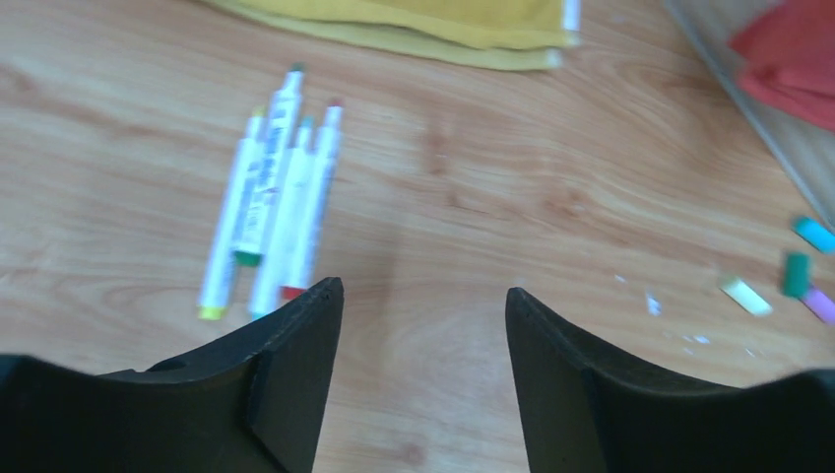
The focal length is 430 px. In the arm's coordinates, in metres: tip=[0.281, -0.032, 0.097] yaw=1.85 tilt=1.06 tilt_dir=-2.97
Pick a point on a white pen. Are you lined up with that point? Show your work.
White pen: at (280, 122)
Spot straight below the gripper: (392, 300)
Offset right in the image ≈ -0.065 m
Offset up in the image ≈ 0.089 m
Image right, in the arm's axes = (cos(yaw), sin(yaw)) = (cos(1.85), sin(1.85)) = (-0.276, 0.961)
Image up, in the arm's axes = (-sin(yaw), cos(yaw)) = (-0.961, -0.276)
Move = offset right * image right + offset up * image up = -0.065 * (-0.276, 0.961) + 0.089 * (-0.961, -0.276) = (-0.068, -0.087) m
New position = tip + move = (0.281, -0.032) + (-0.068, -0.087) = (0.213, -0.119) m
Distance to move = sqrt((-0.068)^2 + (-0.087)^2) = 0.110 m
Lined up (within 0.02 m)? 0.110 >= 0.02, so no
